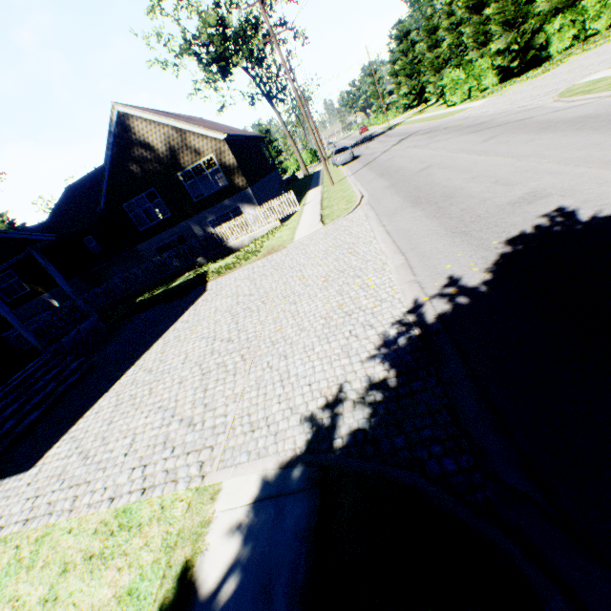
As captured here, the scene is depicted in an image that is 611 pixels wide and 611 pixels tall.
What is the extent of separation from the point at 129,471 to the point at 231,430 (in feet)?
6.26

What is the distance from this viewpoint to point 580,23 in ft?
90.8

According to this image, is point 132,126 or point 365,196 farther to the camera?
point 132,126

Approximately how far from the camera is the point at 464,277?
5.30 m

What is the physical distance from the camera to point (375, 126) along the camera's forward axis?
252ft

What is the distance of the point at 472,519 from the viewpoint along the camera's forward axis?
94.0 inches

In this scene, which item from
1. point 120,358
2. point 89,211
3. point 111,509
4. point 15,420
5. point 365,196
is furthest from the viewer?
point 89,211

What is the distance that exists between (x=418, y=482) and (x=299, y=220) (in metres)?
14.8

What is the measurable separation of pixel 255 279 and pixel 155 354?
13.3 feet

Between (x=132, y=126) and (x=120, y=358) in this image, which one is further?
(x=132, y=126)

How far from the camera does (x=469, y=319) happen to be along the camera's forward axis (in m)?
4.39

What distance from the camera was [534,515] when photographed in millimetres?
2314

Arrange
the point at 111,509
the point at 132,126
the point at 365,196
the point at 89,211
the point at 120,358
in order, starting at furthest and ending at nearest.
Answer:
the point at 89,211
the point at 132,126
the point at 365,196
the point at 120,358
the point at 111,509

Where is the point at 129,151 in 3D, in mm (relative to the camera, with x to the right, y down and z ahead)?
(-11793, -10322, 20453)

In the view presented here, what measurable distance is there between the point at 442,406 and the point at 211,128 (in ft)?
76.8

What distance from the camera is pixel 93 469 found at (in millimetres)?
5461

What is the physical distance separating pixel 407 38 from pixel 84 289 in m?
54.2

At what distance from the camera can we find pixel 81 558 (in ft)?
12.8

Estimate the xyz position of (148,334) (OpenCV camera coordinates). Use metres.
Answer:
(-5.69, 1.06, 11.08)

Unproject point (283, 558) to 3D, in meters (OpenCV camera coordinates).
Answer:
(-0.20, 2.28, 2.76)

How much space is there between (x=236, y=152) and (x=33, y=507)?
21402mm

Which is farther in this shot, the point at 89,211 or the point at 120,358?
the point at 89,211

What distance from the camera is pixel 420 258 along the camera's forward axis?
21.7 feet
